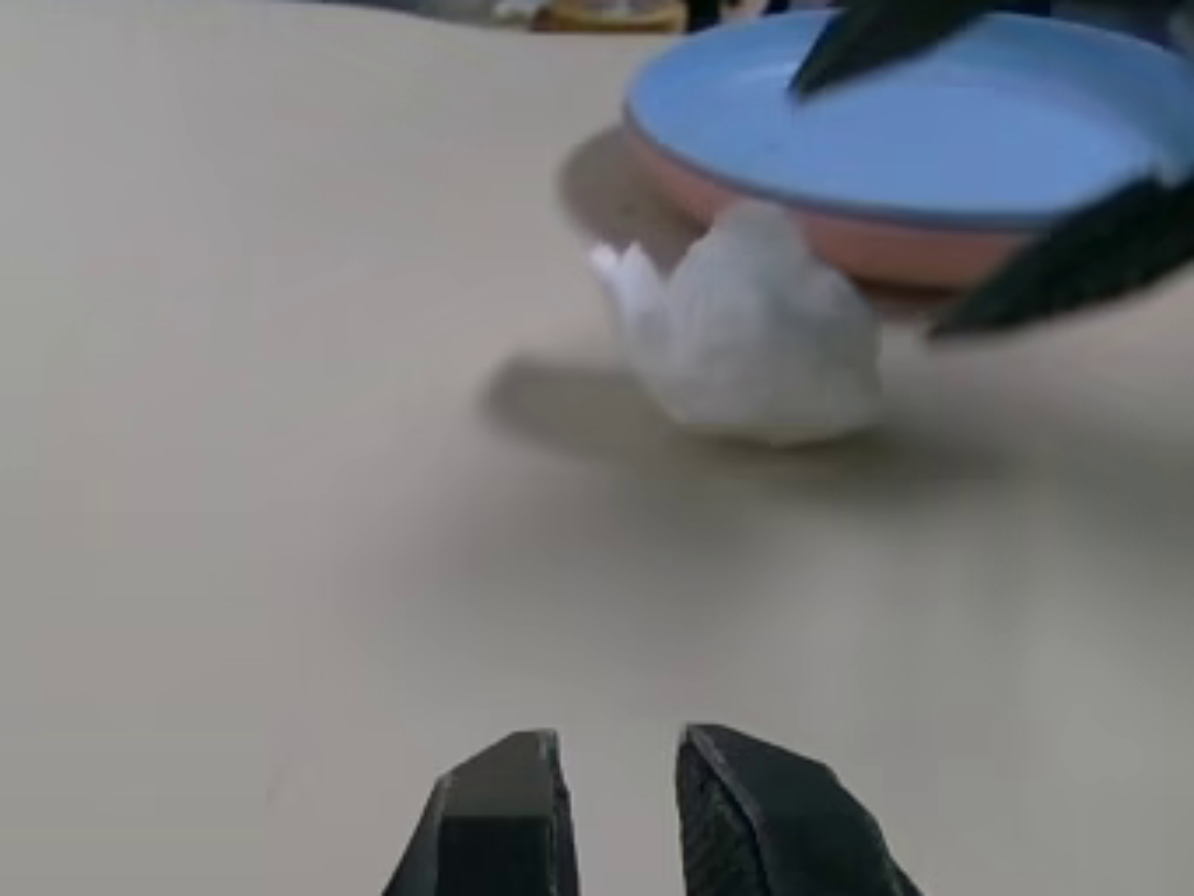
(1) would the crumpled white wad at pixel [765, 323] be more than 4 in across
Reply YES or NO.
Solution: NO
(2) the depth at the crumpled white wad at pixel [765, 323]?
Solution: Somewhere near 11.6 in.
